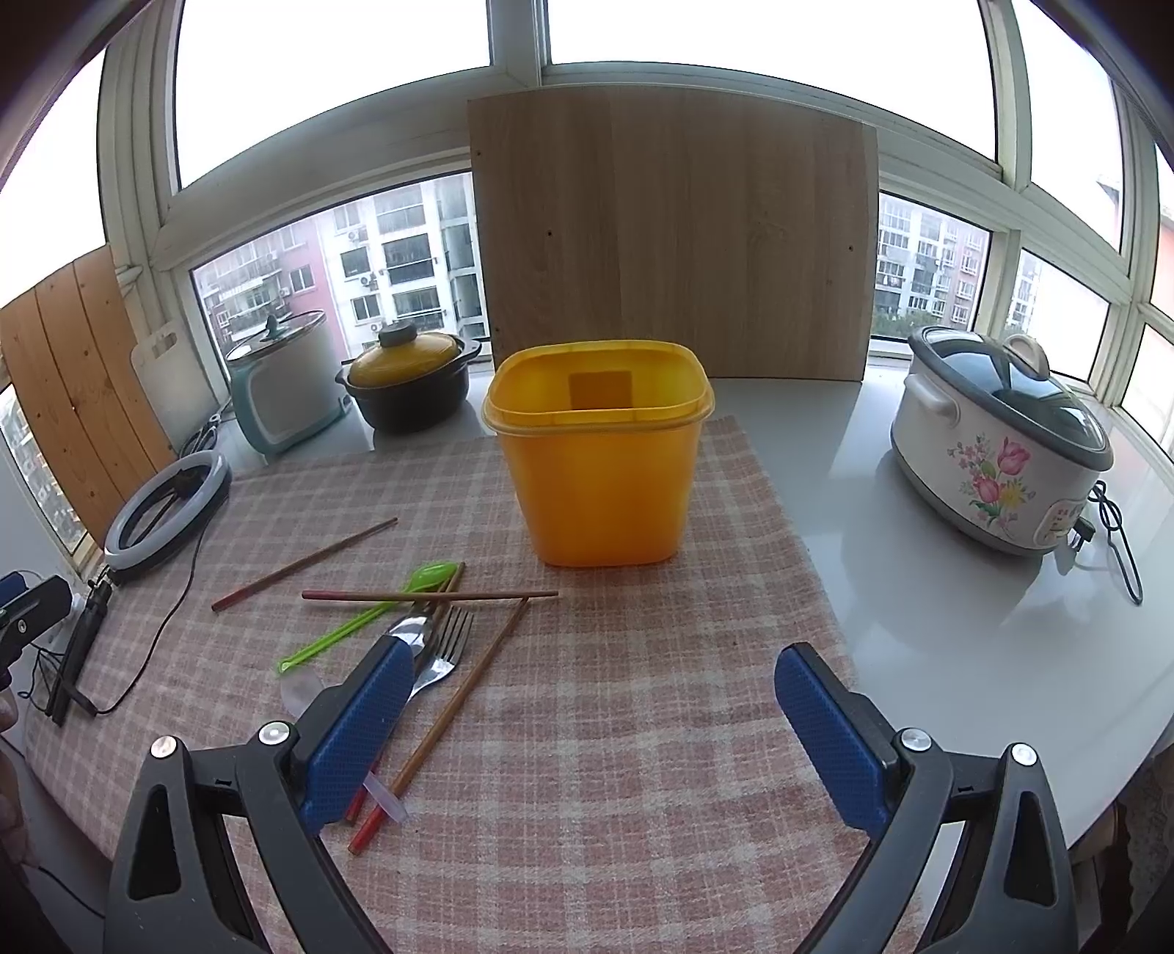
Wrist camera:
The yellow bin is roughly 120 mm across.
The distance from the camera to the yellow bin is 248 mm.
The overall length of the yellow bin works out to 173 mm.
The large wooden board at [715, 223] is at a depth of 472 mm.
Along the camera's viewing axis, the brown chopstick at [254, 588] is 339 mm out.
